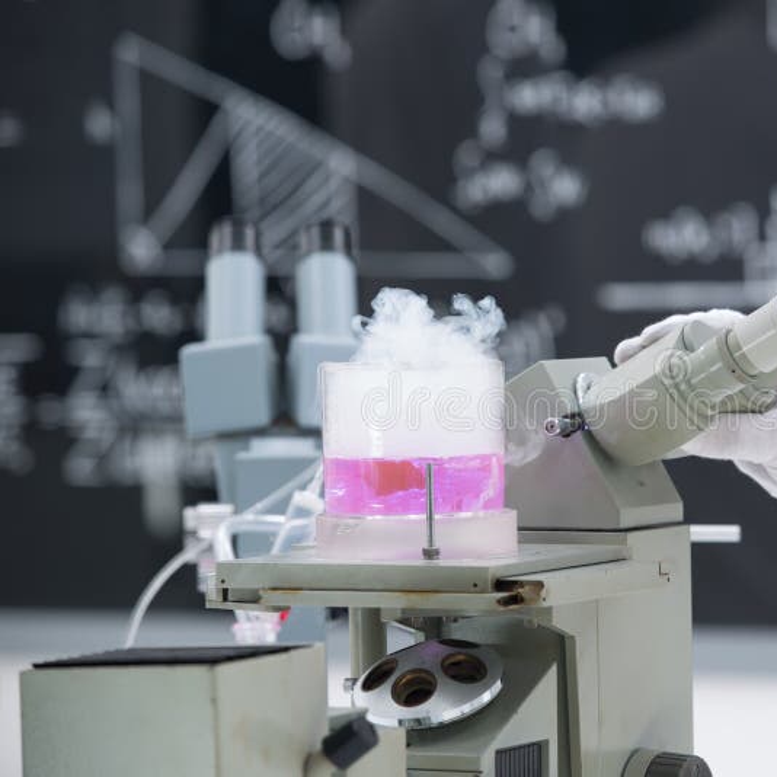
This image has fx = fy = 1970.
How far apart are the plastic tubing seen at [207, 544] and the spot at [233, 265] in real space, point to point? Round it. 0.17 m
How long would a straight line from the metal rod seen at [429, 520] to the binocular eyepiece tube seen at [723, 368] be? Round it. 0.17 m
What is the depth value of the metal rod seen at [429, 520]? Round it. 0.95 m
Which has the larger depth value, the plastic tubing seen at [207, 544] or the binocular eyepiece tube seen at [723, 368]? The plastic tubing
I need to know which is nearer the camera, the spot at [668, 539] or the spot at [233, 265]. The spot at [668, 539]
How far back from the lens is the spot at [440, 367]? Round it. 0.99 m
